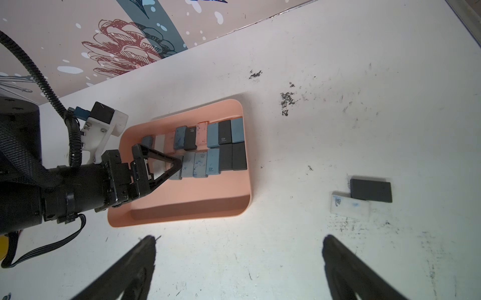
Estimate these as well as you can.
**Question:** The pink eraser at (201, 134) doesn't move. Which way, right or left, does the black eraser at (366, 190) need to travel in the image to reach it?
**Answer:** left

**Question:** If the robot picked up the pink eraser at (201, 134), which horizontal direction would it need to carry it to reach the white eraser at (346, 206)?
**Answer:** right

**Question:** Answer farther or closer: relative to the camera, which way must the white eraser at (346, 206) move to reach the pink eraser at (201, 134)?
**Answer:** farther

**Question:** Does the white eraser at (346, 206) need to move down or up in the image so that it reaches the pink eraser at (201, 134)?
**Answer:** up

**Question:** The black eraser at (366, 190) stays put; to reach it, must the pink eraser at (201, 134) move farther from the camera or closer to it?
**Answer:** closer

**Question:** Hey, in this wrist-cam shot, is the pink eraser at (201, 134) down or up from the black eraser at (366, 190)?
**Answer:** up

**Question:** Hey, can you tell me if the white eraser at (346, 206) is narrower than 1 cm?
**Answer:** no

